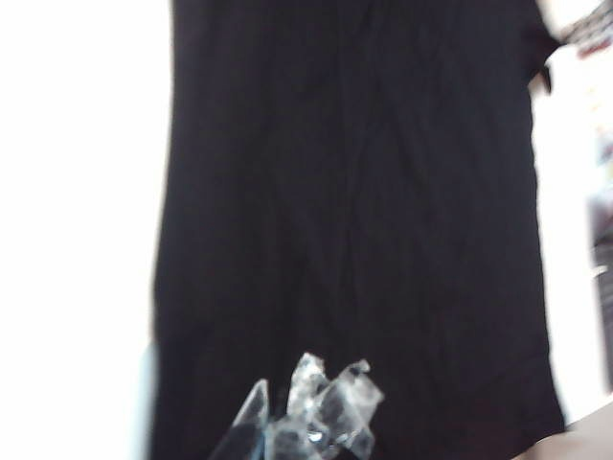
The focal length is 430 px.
Input: How far is the T-shirt located at (354, 220) from where the picture was taken?
A. 0.076 meters
B. 0.499 meters
C. 0.142 meters
D. 0.266 meters
Output: D
Input: what's the side-to-side gap from the fingers to the T-shirt located at (354, 220)
A. right 0.032 meters
B. left 0.032 meters
Output: A
